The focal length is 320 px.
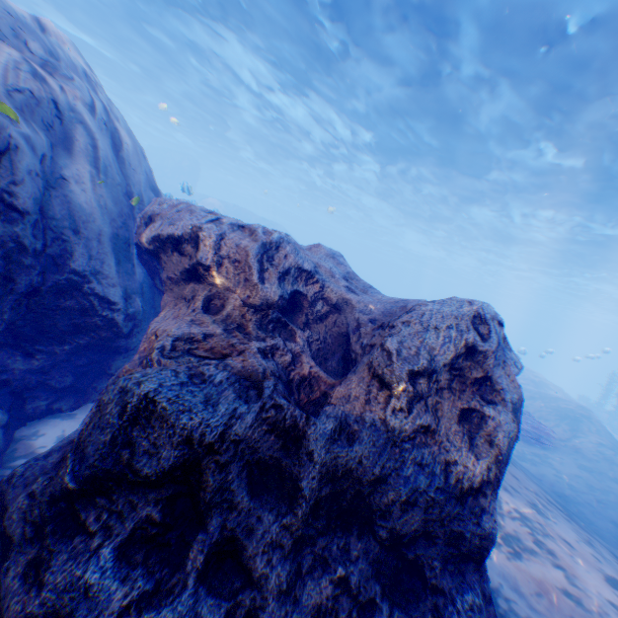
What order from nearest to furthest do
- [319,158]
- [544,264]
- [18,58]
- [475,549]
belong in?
[475,549]
[18,58]
[319,158]
[544,264]

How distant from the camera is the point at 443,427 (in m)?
2.88

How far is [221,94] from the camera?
2396 cm

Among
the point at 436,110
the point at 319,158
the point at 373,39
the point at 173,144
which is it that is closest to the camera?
the point at 373,39

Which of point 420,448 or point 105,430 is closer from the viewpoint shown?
point 105,430

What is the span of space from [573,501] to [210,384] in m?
10.7

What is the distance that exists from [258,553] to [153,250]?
3556 millimetres

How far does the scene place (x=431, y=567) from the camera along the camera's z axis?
255 centimetres

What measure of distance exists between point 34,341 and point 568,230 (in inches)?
1212

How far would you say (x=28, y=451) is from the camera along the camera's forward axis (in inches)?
156

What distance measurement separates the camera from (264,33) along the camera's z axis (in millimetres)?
15188

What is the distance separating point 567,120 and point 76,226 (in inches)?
699

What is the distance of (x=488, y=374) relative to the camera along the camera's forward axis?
10.6 feet

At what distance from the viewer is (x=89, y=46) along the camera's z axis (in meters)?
24.9

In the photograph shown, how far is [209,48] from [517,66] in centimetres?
1627

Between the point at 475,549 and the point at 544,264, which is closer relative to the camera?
the point at 475,549

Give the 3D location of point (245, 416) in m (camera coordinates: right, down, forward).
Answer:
(-0.47, 0.79, 2.33)

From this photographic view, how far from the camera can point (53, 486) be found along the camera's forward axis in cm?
212

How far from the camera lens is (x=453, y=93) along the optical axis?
14142 mm

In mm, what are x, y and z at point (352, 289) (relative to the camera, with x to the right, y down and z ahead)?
(661, -287, 4738)

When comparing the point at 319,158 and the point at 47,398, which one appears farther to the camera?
the point at 319,158

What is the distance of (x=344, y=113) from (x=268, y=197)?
4795cm

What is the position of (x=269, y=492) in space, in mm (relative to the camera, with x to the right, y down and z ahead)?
(-309, 1422, 2443)
